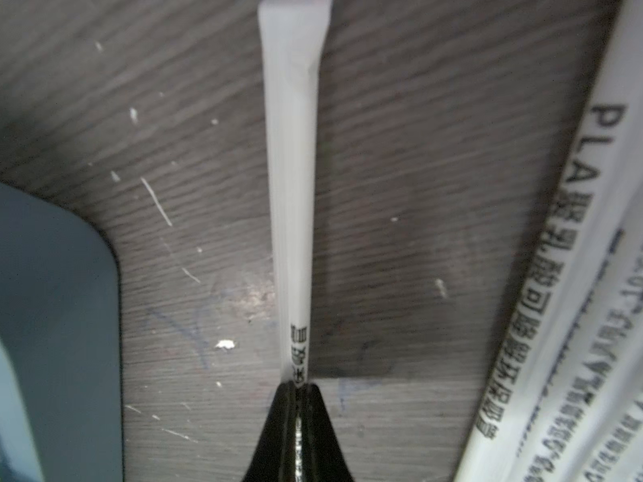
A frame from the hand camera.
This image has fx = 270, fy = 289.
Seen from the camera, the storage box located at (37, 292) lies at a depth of 0.075 m.
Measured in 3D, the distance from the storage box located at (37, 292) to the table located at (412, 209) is 0.110 m.
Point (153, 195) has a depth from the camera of 0.086 m.
